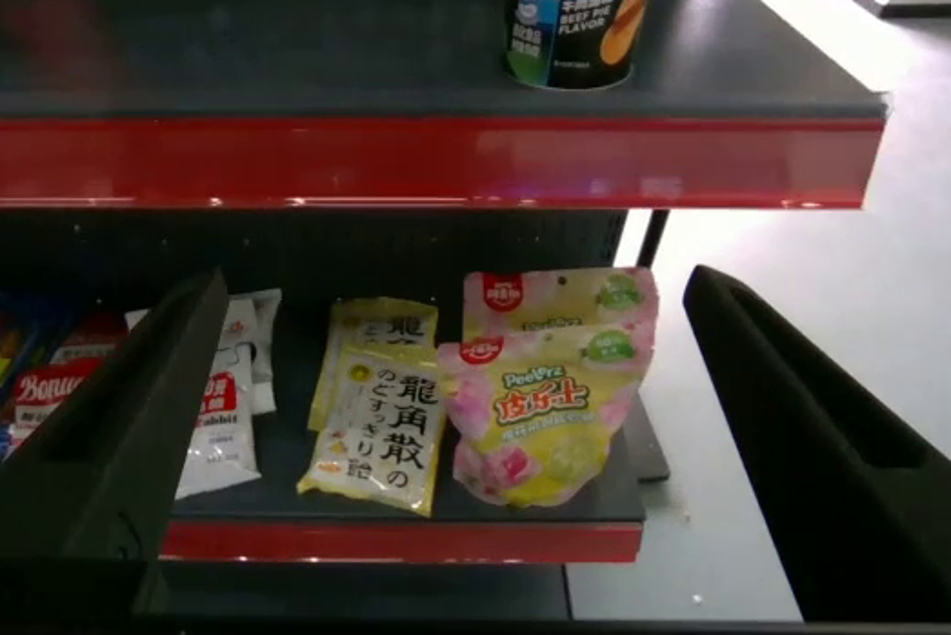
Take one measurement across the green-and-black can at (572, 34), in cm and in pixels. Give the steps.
True size ≈ 5.7 cm
Opposite edges: (506, 34), (637, 34)
Size in the image = 637 − 506 = 131 px
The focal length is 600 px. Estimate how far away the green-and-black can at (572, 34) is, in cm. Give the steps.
Distance = focal length × true size ÷ size in the image = 600 × 5.7 ÷ 131 = 26.1 cm
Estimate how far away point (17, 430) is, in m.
0.615
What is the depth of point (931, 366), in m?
1.384
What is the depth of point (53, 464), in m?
0.076
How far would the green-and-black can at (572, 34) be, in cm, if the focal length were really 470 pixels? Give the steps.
Distance = focal length × true size ÷ size in the image = 470 × 5.7 ÷ 131 = 20.5 cm
